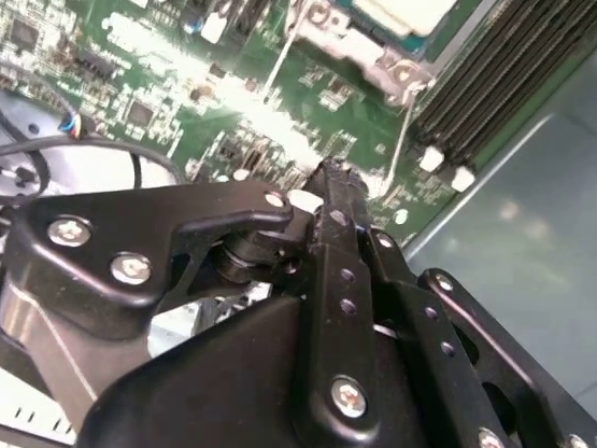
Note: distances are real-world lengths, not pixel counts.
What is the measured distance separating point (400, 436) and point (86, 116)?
0.21m

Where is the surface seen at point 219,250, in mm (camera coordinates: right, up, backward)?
(-20, -7, -110)

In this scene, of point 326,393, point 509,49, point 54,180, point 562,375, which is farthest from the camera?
point 54,180

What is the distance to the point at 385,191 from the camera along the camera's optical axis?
0.761 feet

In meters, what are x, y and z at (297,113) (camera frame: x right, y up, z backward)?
(-0.001, 0.054, -0.209)

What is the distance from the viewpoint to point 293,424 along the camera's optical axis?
6.2 cm

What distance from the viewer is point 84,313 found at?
0.07 m

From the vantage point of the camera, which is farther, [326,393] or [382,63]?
[382,63]

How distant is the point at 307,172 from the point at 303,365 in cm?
16.7

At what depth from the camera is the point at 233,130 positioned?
214 mm

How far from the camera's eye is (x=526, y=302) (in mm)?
164

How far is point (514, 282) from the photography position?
173mm

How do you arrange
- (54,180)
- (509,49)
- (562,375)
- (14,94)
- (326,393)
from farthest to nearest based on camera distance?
(54,180)
(14,94)
(509,49)
(562,375)
(326,393)

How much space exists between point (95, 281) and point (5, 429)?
0.22m

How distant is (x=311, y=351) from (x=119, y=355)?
0.03 metres

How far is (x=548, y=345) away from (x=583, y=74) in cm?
12.6

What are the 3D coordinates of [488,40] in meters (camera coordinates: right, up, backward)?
(0.085, 0.082, -0.185)

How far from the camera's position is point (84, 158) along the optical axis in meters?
0.24

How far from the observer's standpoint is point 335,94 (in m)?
0.20

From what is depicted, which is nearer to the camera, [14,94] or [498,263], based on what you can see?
[498,263]

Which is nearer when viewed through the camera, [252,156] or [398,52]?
[398,52]

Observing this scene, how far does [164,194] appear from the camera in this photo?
93 millimetres

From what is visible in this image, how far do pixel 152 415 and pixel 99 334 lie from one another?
0.02 metres
